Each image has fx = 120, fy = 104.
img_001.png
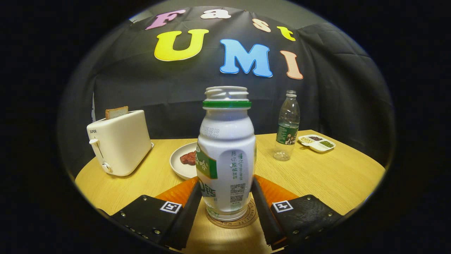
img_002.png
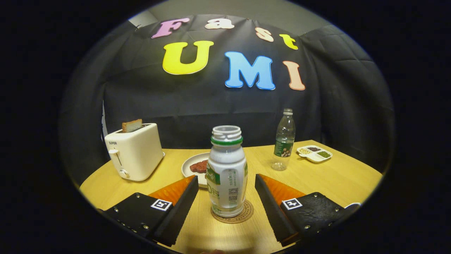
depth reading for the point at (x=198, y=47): 18.8 inches
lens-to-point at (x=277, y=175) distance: 12.1 inches
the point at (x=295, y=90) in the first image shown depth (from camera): 26.9 inches
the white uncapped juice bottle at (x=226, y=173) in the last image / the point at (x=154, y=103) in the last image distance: 23.0 inches
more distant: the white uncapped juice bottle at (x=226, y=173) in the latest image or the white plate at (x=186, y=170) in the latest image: The white plate
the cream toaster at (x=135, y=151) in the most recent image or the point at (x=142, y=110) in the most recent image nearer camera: The cream toaster at (x=135, y=151) in the most recent image
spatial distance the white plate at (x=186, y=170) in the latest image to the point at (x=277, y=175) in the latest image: 10.8 inches
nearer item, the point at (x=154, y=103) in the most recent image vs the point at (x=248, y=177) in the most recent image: The point at (x=248, y=177) in the most recent image
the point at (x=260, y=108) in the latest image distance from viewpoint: 25.8 inches
